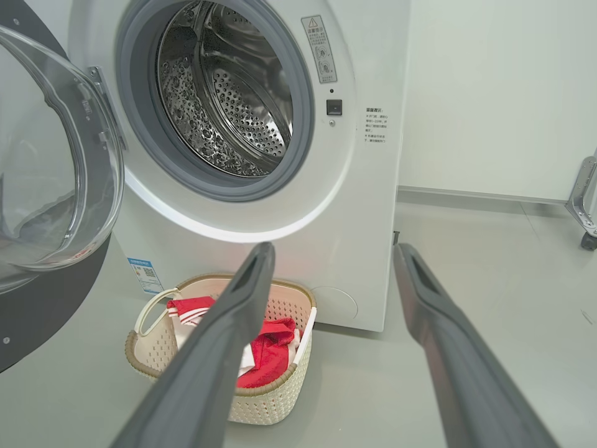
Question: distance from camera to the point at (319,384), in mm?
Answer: Depth: 490 millimeters.

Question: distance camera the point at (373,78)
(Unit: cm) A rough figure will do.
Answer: Depth: 33 centimeters.

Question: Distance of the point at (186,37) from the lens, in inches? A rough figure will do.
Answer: 23 inches, roughly.

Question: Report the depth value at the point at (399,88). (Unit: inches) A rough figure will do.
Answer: Somewhere near 13 inches.

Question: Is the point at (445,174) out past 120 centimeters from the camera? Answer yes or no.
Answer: no

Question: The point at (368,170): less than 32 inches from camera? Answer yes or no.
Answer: yes

